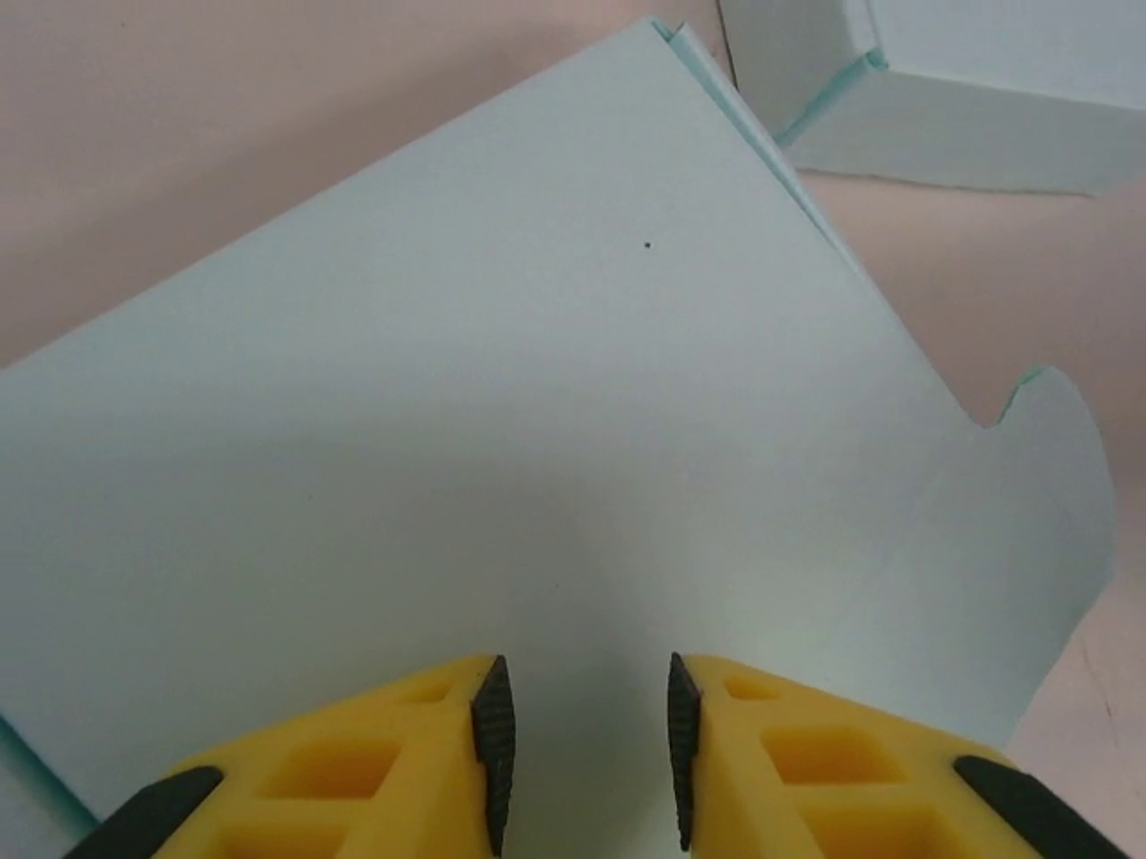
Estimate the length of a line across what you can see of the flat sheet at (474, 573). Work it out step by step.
Physical size ~ 14.8 cm
Edges: (77, 795), (906, 334)
Size in the image = sqrt((906 - 77)**2 + (795 - 334)**2) = 949 px
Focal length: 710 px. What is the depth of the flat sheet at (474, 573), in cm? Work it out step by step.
Depth = focal length * physical size / size in the image = 710 * 14.8 / 949 = 11.1 cm
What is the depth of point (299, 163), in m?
0.142
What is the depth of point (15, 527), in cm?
8.4
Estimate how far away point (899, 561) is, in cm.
12.5
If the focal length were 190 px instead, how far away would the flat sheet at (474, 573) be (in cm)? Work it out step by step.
Depth = focal length * physical size / size in the image = 190 * 14.8 / 949 = 3.0 cm
